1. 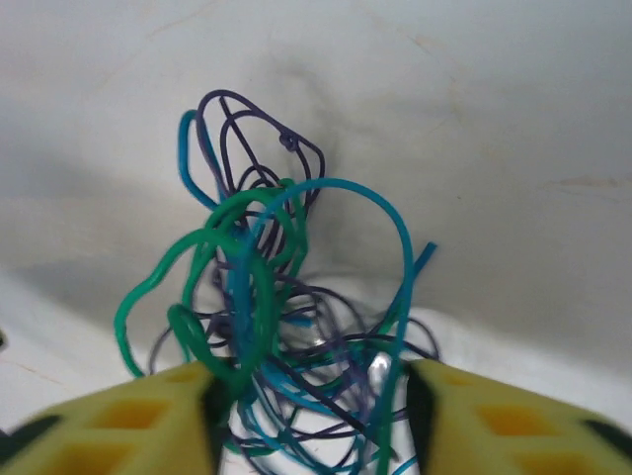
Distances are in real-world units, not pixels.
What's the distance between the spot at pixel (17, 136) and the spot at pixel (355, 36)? 19.7 cm
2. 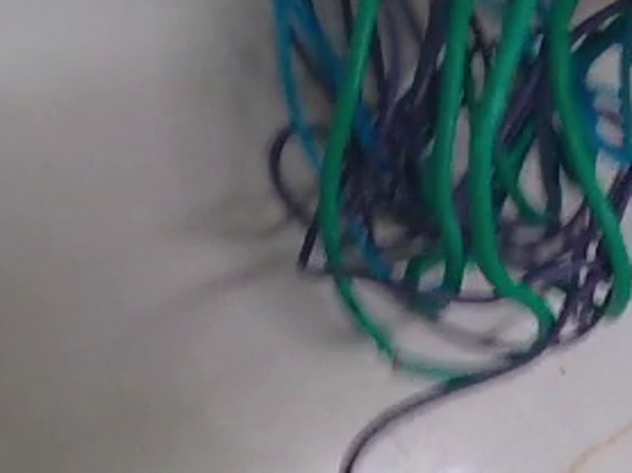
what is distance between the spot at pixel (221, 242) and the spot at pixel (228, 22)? 4.1 cm
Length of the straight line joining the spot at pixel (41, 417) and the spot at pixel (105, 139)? 4.8 cm
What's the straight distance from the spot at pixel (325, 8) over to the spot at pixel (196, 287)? 6.1 cm
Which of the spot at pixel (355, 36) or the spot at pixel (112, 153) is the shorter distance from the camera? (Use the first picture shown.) the spot at pixel (355, 36)
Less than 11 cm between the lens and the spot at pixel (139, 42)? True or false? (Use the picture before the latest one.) false
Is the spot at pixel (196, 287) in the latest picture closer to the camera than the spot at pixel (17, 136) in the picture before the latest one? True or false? true
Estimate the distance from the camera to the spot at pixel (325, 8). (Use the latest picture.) 17.5 cm
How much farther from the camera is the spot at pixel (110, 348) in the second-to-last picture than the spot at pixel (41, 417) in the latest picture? 5.4 cm
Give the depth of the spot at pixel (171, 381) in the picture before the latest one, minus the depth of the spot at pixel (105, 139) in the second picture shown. -7.7 cm
